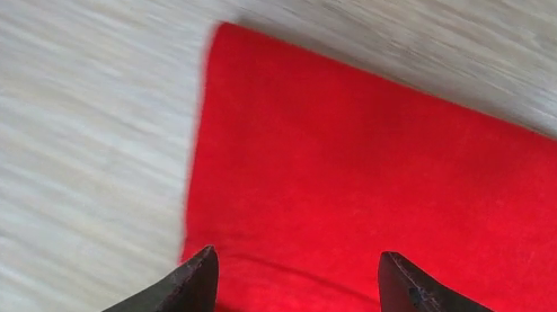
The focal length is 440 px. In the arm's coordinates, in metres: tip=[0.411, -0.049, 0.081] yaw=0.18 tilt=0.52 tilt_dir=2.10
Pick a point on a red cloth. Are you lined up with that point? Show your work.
Red cloth: at (330, 165)
Going straight down, the gripper lands at: (325, 201)
Error right in the image ≈ 0.002 m
Error up in the image ≈ 0.017 m
Image right, in the arm's axes = (cos(yaw), sin(yaw)) = (cos(0.18), sin(0.18)) = (0.984, 0.179)
Image up, in the arm's axes = (-sin(yaw), cos(yaw)) = (-0.179, 0.984)
Move = error right * image right + error up * image up = 0.002 * (0.984, 0.179) + 0.017 * (-0.179, 0.984) = (-0.001, 0.017) m
Target = tip + move = (0.411, -0.049) + (-0.001, 0.017) = (0.410, -0.032) m
Length of the move = sqrt((-0.001)^2 + 0.017^2) = 0.017 m
Lined up (within 0.02 m)? 0.017 < 0.02, so yes
